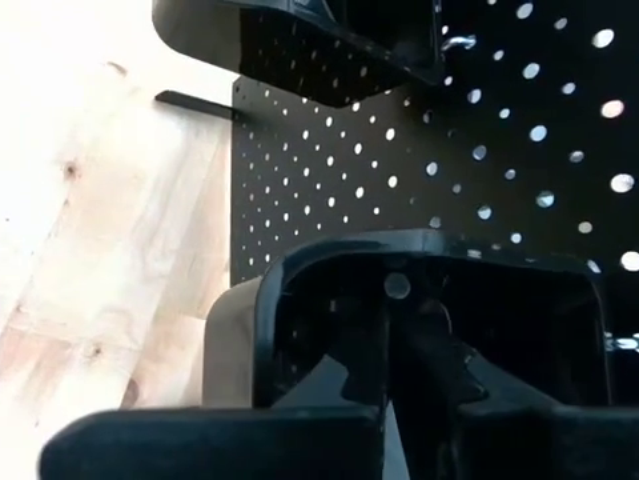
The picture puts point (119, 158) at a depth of 346 mm.
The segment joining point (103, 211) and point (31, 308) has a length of 83 mm.
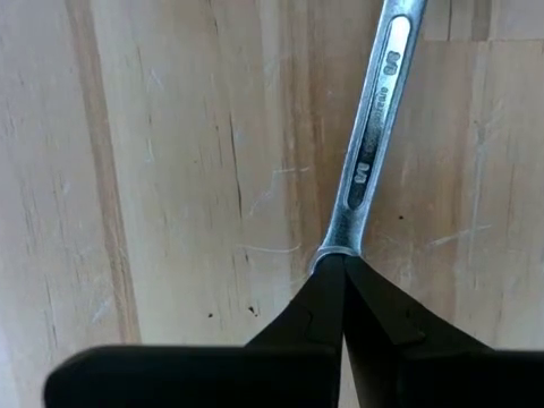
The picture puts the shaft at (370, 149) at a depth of 95 mm.
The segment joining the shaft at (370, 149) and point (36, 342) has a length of 117 mm.
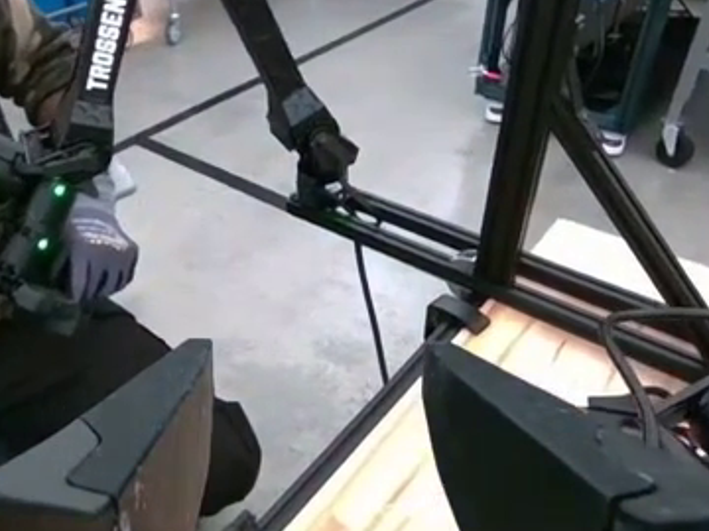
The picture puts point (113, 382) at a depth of 730 mm.
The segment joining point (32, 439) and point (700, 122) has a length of 2680 mm.
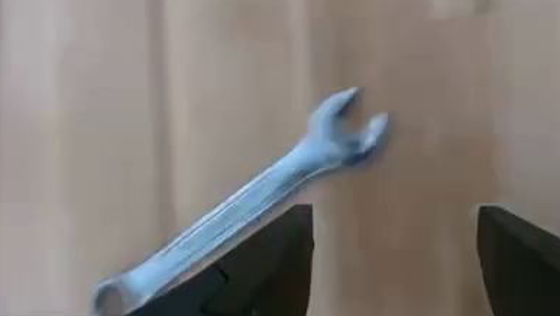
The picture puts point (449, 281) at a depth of 129 mm.
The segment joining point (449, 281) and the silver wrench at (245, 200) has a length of 66 mm.
